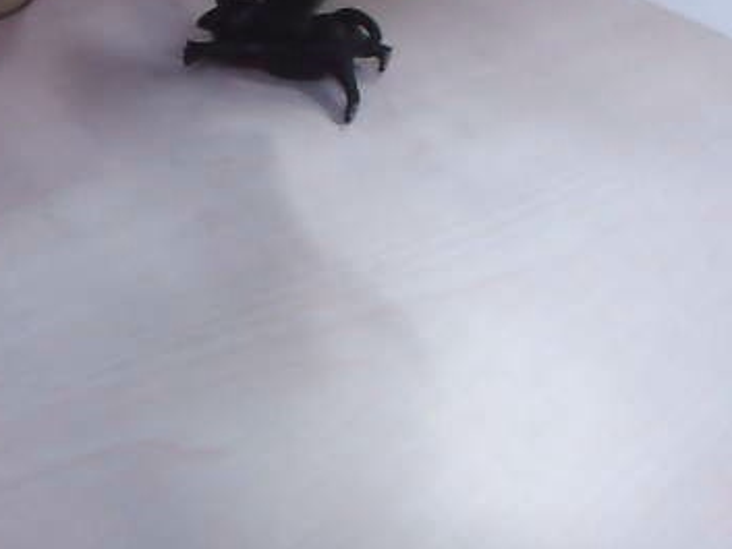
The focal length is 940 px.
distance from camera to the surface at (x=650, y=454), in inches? 8.1
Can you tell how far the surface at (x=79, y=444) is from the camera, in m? 0.196
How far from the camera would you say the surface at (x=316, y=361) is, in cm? 21.5
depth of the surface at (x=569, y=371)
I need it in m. 0.219
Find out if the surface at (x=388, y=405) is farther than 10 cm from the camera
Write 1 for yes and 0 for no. 1
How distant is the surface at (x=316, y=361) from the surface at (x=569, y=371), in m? 0.059
